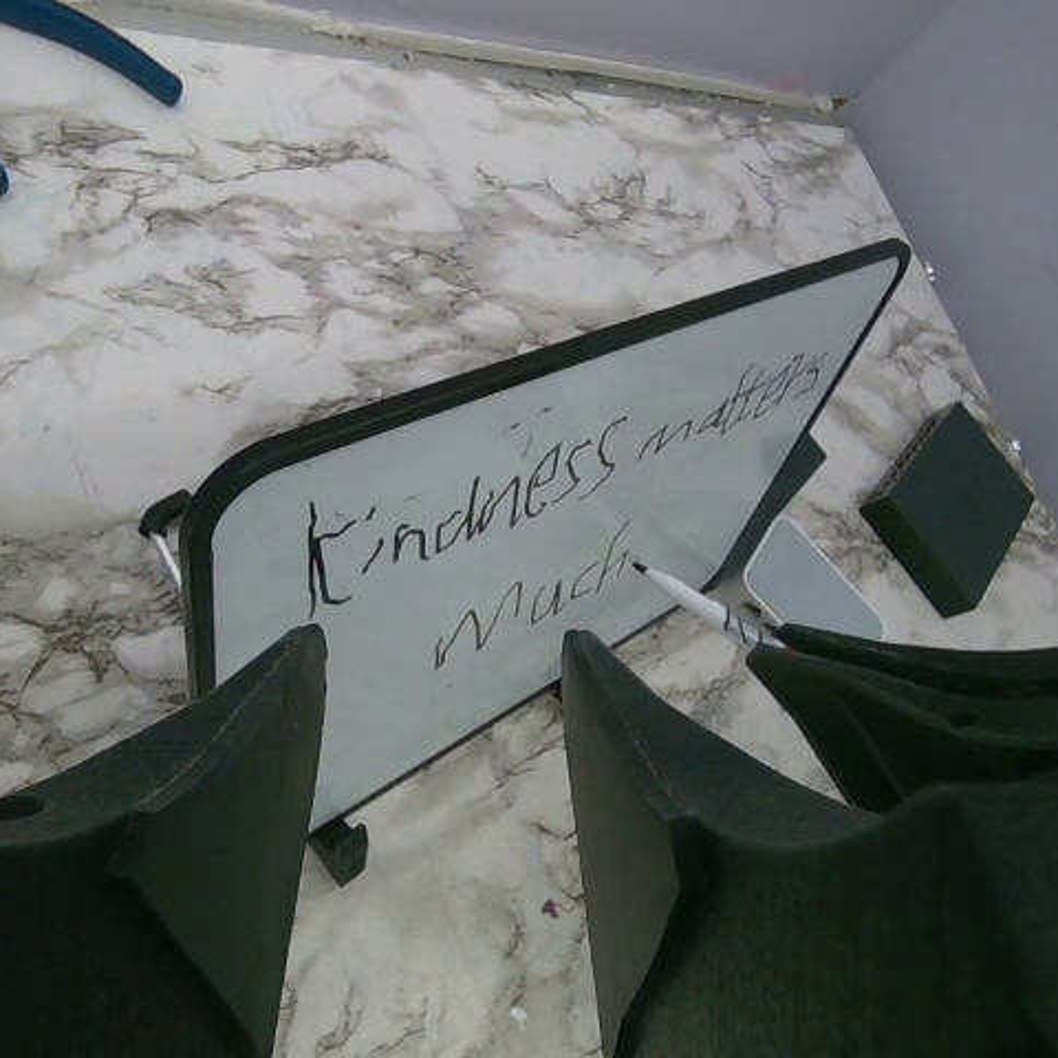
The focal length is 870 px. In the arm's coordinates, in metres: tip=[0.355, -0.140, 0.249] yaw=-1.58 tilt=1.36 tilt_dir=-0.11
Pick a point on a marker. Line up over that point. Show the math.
Marker: at (710, 611)
Spot straight below the gripper: (193, 825)
Error right in the image ≈ 0.171 m
Error up in the image ≈ 0.080 m
Image right, in the arm's axes = (cos(yaw), sin(yaw)) = (cos(-1.58), sin(-1.58)) = (-0.009, -1.000)
Image up, in the arm's axes = (-sin(yaw), cos(yaw)) = (1.000, -0.009)
Move = error right · image right + error up · image up = 0.171 · (-0.009, -1.000) + 0.080 · (1.000, -0.009) = (0.078, -0.172) m
New position = tip + move = (0.355, -0.140) + (0.078, -0.172) = (0.433, -0.312) m
Length of the move = √(0.078² + (-0.172)²) = 0.189 m
Lined up before moving (within 0.02 m)? 0.189 ≥ 0.02, so no
